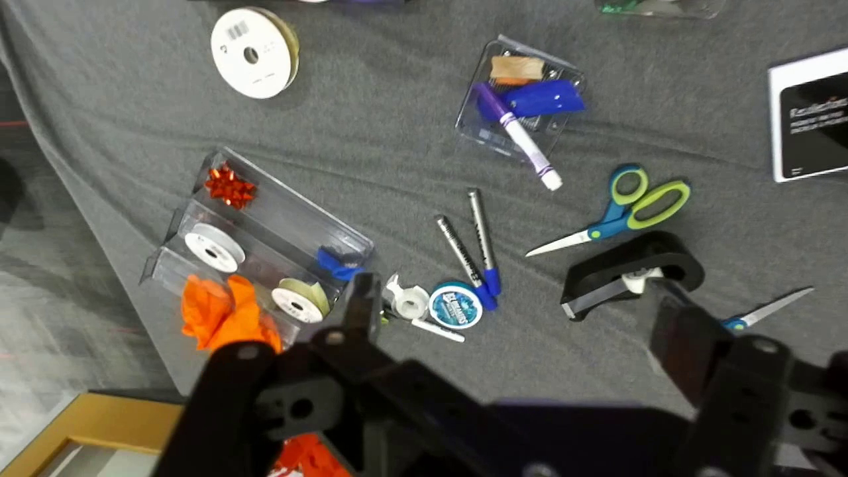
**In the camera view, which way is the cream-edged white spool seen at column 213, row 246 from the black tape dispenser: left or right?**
left

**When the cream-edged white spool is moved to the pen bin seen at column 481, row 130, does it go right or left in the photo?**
right

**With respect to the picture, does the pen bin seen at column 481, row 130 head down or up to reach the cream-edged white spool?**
down

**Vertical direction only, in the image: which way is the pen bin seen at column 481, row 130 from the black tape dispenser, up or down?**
up

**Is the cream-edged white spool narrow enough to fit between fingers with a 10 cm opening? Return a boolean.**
true

